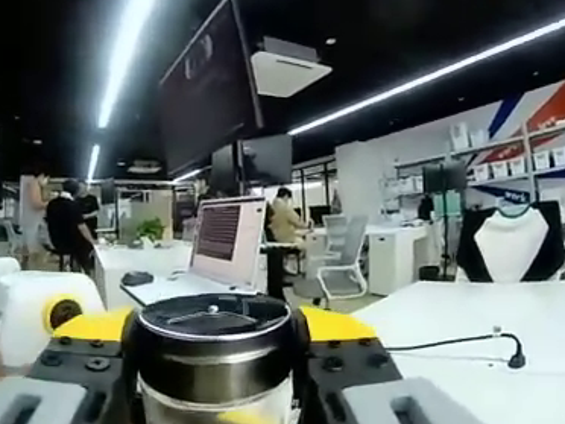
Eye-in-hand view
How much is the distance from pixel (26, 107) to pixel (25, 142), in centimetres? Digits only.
167.4

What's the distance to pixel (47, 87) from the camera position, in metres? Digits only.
3.044

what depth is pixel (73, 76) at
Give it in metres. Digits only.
2.952

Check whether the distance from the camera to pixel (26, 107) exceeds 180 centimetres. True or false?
True

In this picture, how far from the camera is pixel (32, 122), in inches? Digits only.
155.7

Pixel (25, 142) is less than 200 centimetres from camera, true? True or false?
False

